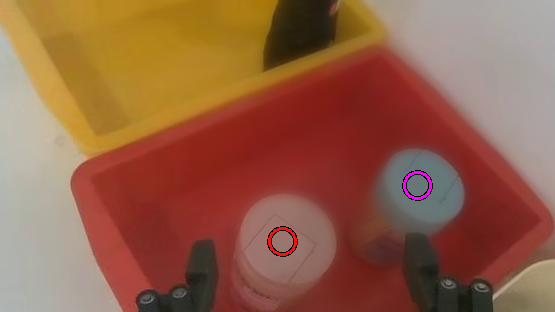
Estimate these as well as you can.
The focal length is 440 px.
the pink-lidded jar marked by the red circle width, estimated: 0.065 m
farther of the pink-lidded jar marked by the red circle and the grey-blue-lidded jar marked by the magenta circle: The grey-blue-lidded jar
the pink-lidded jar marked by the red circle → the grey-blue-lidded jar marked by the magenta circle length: 0.087 m
